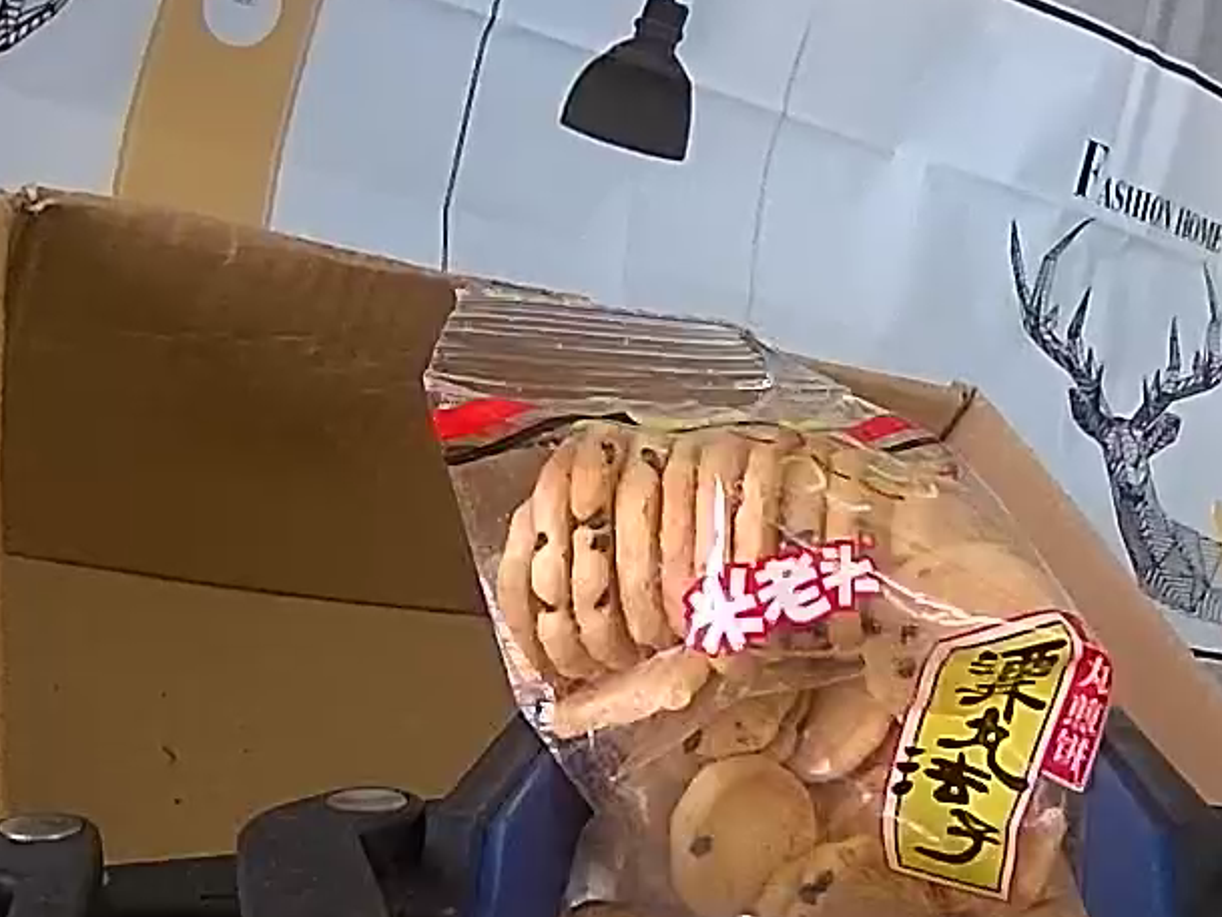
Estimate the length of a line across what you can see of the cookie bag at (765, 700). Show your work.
Physical size ≈ 5.2 cm
Edges: (522, 706), (1106, 692)
Size in pixels = √((1106 − 522)² + (706 − 692)²) = 584 px
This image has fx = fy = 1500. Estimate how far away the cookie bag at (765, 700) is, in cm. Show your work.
Distance = focal length × physical size ÷ size in pixels = 1500 × 5.2 ÷ 584 = 13.4 cm
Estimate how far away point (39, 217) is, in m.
0.270
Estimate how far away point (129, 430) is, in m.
0.317
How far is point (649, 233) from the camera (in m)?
0.606
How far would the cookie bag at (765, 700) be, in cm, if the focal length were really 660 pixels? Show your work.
Distance = focal length × physical size ÷ size in pixels = 660 × 5.2 ÷ 584 = 5.9 cm
